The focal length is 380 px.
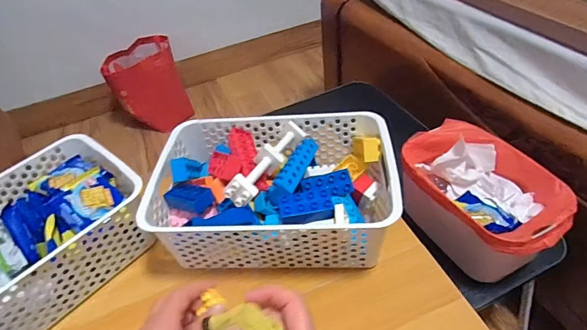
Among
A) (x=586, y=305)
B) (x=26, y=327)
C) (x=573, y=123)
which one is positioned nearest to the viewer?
(x=26, y=327)

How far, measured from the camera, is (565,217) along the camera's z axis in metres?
0.57

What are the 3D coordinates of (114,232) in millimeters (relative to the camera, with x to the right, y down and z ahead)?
(-230, 87, 486)

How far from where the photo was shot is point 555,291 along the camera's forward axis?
2.607 feet

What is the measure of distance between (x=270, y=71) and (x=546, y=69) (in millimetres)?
1437

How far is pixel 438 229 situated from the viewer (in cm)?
69.1

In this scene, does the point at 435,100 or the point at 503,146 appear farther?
the point at 435,100

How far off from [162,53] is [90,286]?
1251 millimetres

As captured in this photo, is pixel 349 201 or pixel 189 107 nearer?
pixel 349 201

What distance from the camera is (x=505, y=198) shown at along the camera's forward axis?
0.68m

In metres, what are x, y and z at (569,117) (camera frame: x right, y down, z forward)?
(0.498, -0.086, 0.694)

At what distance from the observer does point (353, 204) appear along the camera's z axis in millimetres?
500

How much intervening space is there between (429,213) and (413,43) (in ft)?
1.71

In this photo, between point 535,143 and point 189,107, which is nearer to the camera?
point 535,143

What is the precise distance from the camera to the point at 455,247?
0.67 m

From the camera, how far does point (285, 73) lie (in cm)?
195.5

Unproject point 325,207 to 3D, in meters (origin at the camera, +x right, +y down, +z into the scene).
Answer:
(0.037, 0.049, 0.444)

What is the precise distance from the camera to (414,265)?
0.49 m

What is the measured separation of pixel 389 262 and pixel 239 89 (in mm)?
1531

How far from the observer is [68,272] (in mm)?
458

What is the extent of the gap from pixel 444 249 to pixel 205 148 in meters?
0.46

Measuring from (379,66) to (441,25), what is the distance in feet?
0.94

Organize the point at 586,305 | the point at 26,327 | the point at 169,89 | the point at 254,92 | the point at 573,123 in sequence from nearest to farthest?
the point at 26,327
the point at 573,123
the point at 586,305
the point at 169,89
the point at 254,92
